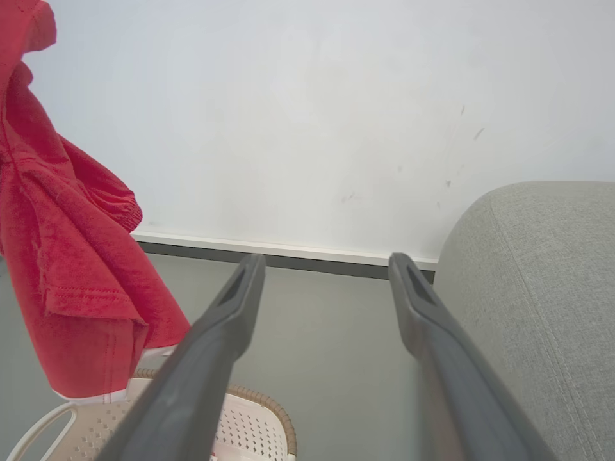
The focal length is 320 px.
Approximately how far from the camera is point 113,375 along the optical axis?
24.5 cm

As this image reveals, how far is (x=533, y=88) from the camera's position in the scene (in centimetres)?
43.8

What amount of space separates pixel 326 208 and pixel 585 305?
478 millimetres

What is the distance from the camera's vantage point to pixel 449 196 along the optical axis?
22.03 inches

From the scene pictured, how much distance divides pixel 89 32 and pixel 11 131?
1.731ft

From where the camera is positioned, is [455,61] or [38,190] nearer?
[38,190]

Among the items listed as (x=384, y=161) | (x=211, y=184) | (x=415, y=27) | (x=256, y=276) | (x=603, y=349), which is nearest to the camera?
(x=256, y=276)

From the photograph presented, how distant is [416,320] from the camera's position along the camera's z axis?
3.11 inches

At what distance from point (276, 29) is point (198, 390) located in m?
0.557

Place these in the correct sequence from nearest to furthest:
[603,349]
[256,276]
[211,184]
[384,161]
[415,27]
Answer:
[256,276] < [603,349] < [415,27] < [384,161] < [211,184]

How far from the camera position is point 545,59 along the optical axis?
41.6 cm

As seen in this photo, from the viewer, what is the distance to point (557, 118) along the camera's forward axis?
1.464ft

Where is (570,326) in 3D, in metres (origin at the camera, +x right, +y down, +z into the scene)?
(0.198, 0.072, 0.208)

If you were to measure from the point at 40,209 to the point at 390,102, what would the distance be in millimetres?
470

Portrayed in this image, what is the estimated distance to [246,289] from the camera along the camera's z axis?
0.096 meters

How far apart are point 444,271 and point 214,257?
1.873 ft

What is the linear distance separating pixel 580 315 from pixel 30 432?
56.9 centimetres

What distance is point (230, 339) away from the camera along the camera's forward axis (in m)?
0.083

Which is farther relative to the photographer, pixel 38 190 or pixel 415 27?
pixel 415 27

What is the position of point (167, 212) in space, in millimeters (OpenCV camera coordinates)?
(-327, -41, 771)

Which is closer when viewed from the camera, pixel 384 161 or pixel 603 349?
pixel 603 349

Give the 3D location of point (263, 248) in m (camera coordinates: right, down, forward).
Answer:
(-0.099, 0.040, 0.730)

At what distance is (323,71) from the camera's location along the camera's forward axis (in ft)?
1.690
